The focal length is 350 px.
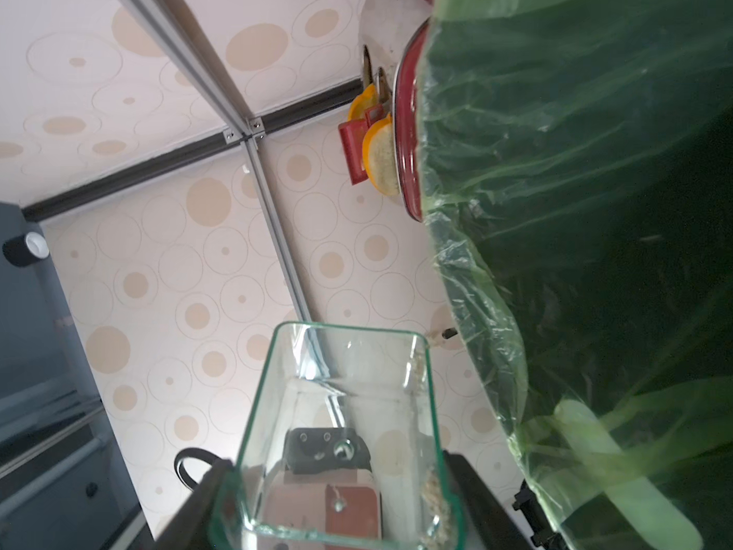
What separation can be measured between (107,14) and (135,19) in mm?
55

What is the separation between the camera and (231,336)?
0.800 m

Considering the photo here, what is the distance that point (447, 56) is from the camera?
0.122m

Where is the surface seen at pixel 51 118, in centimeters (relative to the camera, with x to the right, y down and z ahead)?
(-49.2, -22.8, 50.7)

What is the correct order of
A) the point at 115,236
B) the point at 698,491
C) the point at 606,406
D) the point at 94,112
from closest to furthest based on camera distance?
the point at 698,491 < the point at 606,406 < the point at 94,112 < the point at 115,236

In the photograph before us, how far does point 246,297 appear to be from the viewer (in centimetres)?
80.0

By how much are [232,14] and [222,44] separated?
5.8 centimetres

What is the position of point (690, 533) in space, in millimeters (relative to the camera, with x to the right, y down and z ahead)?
(120, 90, 139)

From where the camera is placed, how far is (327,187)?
805 mm

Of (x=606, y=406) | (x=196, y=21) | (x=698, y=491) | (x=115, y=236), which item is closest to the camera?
(x=698, y=491)

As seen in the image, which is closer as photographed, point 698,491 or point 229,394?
point 698,491

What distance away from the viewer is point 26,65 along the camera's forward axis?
40.4 centimetres

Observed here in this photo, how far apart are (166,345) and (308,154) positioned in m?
0.536

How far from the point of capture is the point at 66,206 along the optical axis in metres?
0.740

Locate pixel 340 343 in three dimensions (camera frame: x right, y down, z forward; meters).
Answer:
(-0.010, 0.024, 0.129)

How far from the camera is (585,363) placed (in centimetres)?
18.4

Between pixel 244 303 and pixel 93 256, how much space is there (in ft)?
1.206

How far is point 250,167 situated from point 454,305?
2.261ft

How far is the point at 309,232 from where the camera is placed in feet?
2.640

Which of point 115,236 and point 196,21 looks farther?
point 115,236

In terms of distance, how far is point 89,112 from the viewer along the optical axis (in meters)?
0.529

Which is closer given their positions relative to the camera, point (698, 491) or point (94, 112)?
point (698, 491)

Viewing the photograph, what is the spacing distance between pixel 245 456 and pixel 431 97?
131mm
